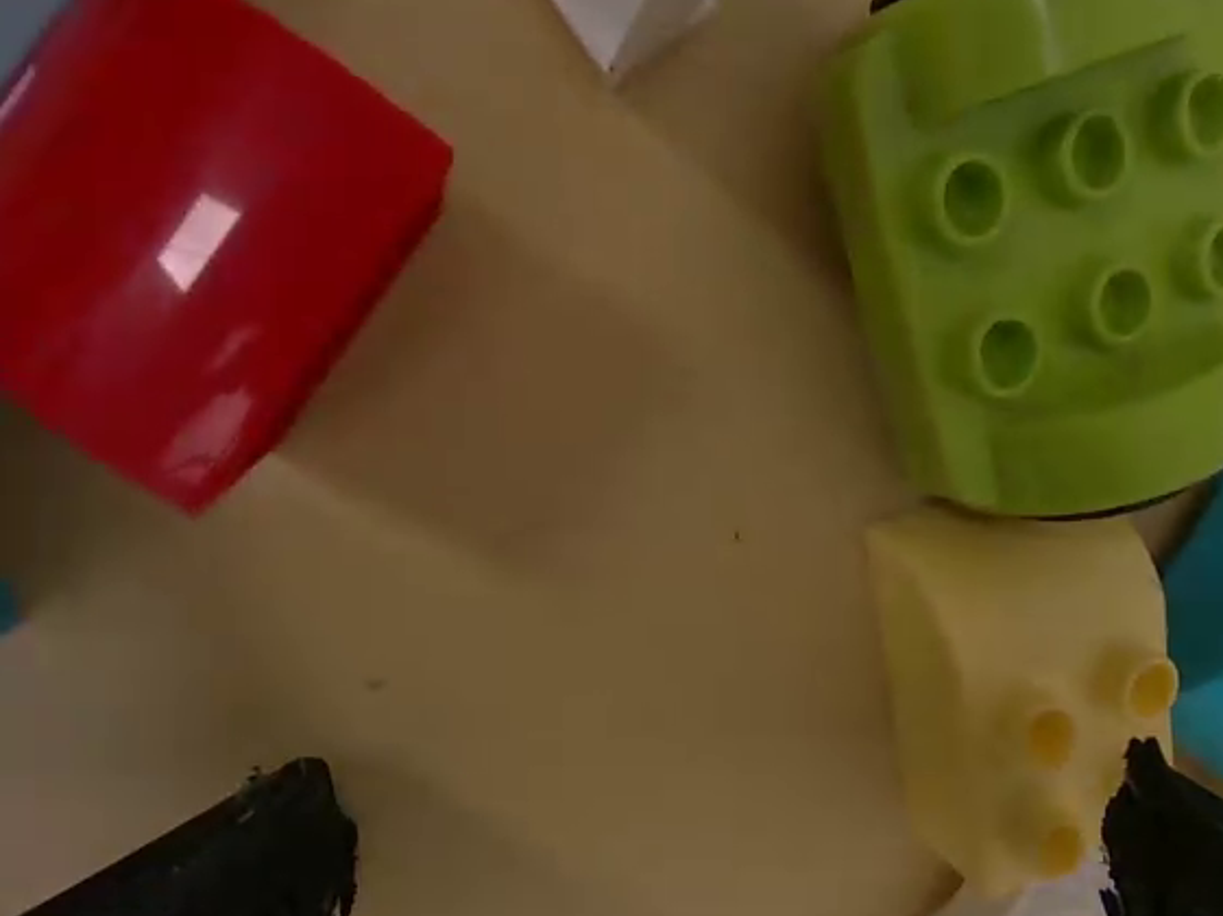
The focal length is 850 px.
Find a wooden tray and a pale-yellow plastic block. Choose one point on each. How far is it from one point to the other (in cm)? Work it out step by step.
Wooden tray: at (591, 585), depth ≈ 10.3 cm
Pale-yellow plastic block: at (958, 659), depth ≈ 10.1 cm
Difference across the image ≈ 4.5 cm
Depth difference = 10.3 - 10.1 = 0.2 cm
Straight-line distance = √(difference across the image² + depth difference²) = √(4.5² + 0.2²) = 4.5 cm
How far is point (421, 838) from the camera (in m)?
0.102
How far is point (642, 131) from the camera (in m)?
0.096
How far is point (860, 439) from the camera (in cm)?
11.2
